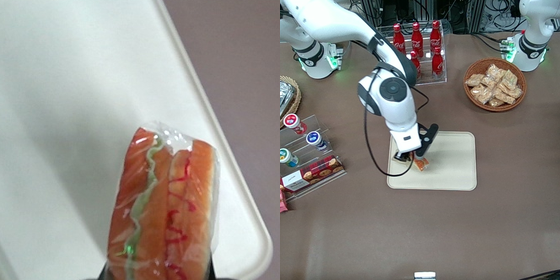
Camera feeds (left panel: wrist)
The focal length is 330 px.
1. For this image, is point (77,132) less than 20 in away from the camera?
Yes
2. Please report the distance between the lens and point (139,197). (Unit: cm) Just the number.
13.7
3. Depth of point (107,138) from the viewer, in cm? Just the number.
33.6
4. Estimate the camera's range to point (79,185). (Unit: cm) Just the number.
33.7
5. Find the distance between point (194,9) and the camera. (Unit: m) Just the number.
0.337
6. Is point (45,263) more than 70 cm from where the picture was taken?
No
